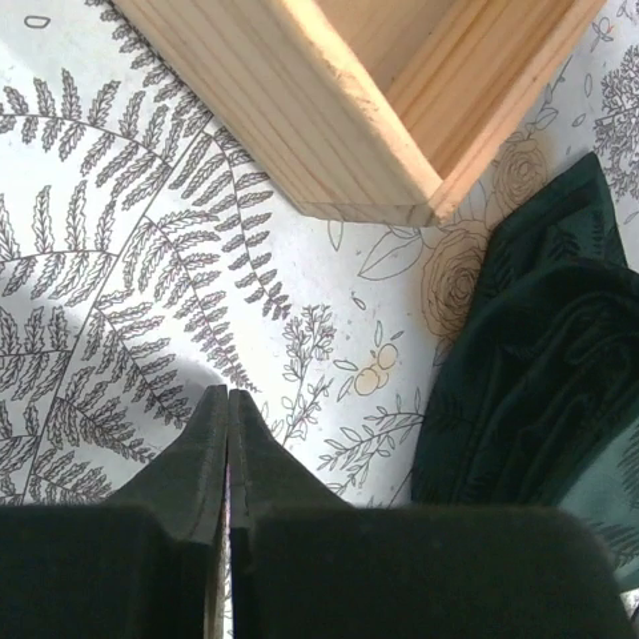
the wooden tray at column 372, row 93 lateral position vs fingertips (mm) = 25 to the right
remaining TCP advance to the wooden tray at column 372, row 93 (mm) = 14
